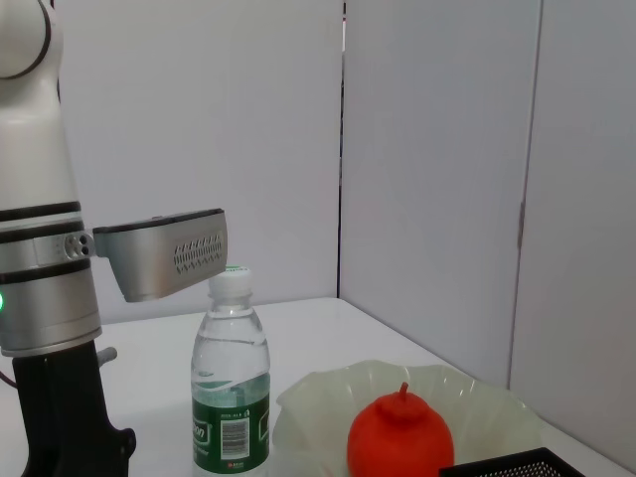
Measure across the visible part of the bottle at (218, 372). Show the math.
Physical size ≈ 5.7 cm
Endpoints: (191, 372), (268, 372)
Size in pixels = 268 - 191 = 77 px
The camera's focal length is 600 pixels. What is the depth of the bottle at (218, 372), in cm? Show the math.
Depth = focal length · physical size / size in pixels = 600 · 5.7 / 77 = 44.4 cm
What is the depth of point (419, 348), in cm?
77.6
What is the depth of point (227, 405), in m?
0.439
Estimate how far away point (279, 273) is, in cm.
94.4
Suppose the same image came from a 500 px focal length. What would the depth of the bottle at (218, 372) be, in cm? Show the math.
Depth = focal length · physical size / size in pixels = 500 · 5.7 / 77 = 37.0 cm
